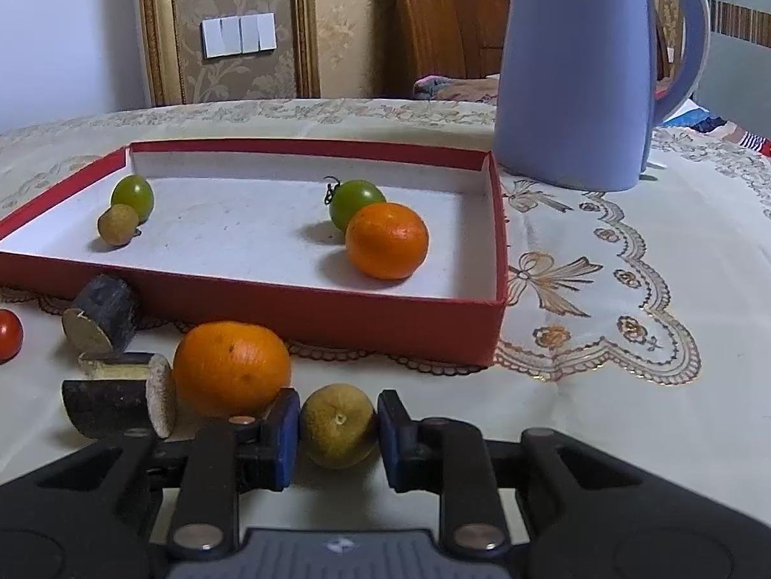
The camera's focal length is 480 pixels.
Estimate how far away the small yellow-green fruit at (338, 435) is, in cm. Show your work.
Physical span ≈ 2.5 cm
Opposite edges: (338, 383), (338, 469)
Span in pixels = 469 − 383 = 86 px
Distance = focal length × physical span / span in pixels = 480 × 2.5 / 86 = 14.0 cm
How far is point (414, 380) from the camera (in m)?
0.190
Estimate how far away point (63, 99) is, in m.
0.890
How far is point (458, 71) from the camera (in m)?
1.200
